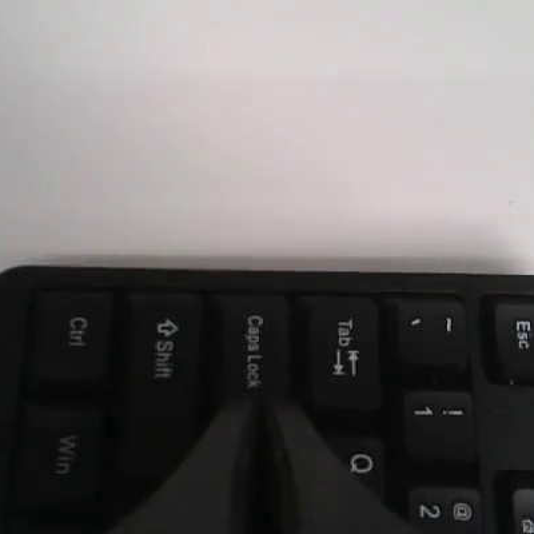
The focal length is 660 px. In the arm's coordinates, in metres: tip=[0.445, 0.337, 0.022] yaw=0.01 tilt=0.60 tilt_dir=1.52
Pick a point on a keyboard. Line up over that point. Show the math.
Keyboard: pixel (455, 387)
Where the gripper would land: (249, 473)
Offset right in the picture ≈ 0.042 m
Offset up in the picture ≈ 0.019 m
Picture right, in the arm's axes = (cos(yaw), sin(yaw)) = (cos(0.01), sin(0.01)) = (1.000, 0.010)
Picture up, in the arm's axes = (-sin(yaw), cos(yaw)) = (-0.010, 1.000)
Move = offset right × picture right + offset up × picture up = 0.042 × (1.000, 0.010) + 0.019 × (-0.010, 1.000) = (0.042, 0.019) m
New position = tip + move = (0.445, 0.337) + (0.042, 0.019) = (0.487, 0.356) m
Length of the move = √(0.042² + 0.019²) = 0.046 m
Lined up before moving (within 0.02 m)? 0.046 ≥ 0.02, so no
